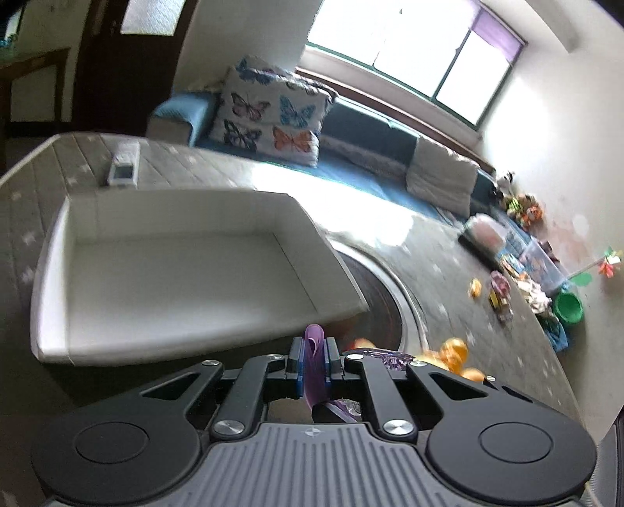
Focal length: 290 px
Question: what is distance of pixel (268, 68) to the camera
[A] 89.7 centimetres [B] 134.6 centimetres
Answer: [B]

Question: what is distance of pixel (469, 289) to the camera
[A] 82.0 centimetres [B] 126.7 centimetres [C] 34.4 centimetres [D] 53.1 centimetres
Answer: [D]

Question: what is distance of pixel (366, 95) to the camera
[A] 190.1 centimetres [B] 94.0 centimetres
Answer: [A]

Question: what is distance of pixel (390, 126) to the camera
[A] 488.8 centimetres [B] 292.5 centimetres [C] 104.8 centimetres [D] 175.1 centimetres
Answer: [D]

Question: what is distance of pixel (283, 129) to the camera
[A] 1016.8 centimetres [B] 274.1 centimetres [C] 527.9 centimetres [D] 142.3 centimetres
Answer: [D]

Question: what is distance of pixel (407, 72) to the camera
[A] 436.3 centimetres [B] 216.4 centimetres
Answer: [B]

